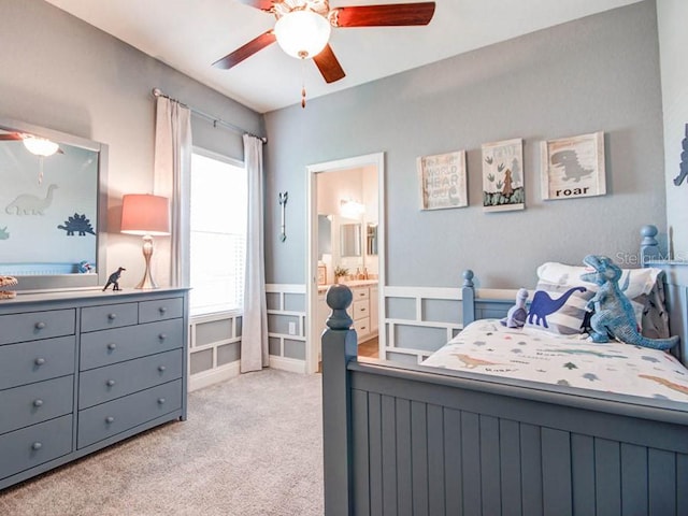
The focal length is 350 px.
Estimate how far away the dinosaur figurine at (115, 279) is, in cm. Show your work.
Opposite edges: (120, 266), (113, 291)
True span ≈ 16.5 cm
Apparent span = √((120 - 113)² + (291 - 266)²) = 26 px
Depth = focal length × true span / apparent span = 350 × 16.5 / 26 = 222.1 cm
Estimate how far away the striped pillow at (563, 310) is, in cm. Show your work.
Opposite edges: (527, 310), (586, 310)
True span ≈ 31.3 cm
Apparent span = 586 - 527 = 59 px
Depth = focal length × true span / apparent span = 350 × 31.3 / 59 = 185.7 cm
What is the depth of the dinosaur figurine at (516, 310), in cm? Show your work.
Opposite edges: (527, 291), (507, 327)
True span ≈ 25.0 cm
Apparent span = √((527 - 507)² + (327 - 291)²) = 41 px
Depth = focal length × true span / apparent span = 350 × 25.0 / 41 = 213.4 cm
